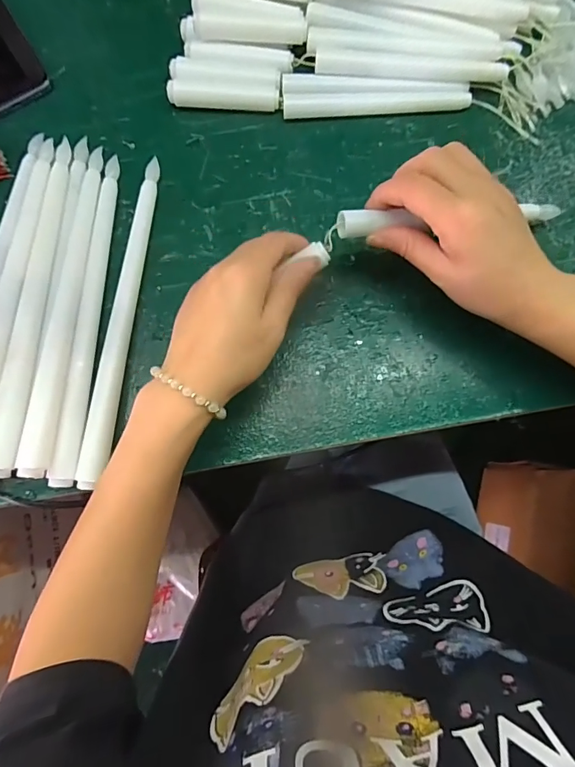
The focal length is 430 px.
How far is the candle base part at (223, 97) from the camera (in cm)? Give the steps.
Edge pixels: (167, 93), (280, 100)
True size: about 9.1 cm
Apparent size = sqrt((280 - 167)^2 + (100 - 93)^2) = 113 px
Depth = focal length * true size / apparent size = 430 * 9.1 / 113 = 34.6 cm
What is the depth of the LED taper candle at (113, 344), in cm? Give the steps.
Edge pixels: (157, 159), (86, 491)
True size: about 25.2 cm
Apparent size = sqrt((157 - 86)^2 + (491 - 159)^2) = 340 px
Depth = focal length * true size / apparent size = 430 * 25.2 / 340 = 31.9 cm
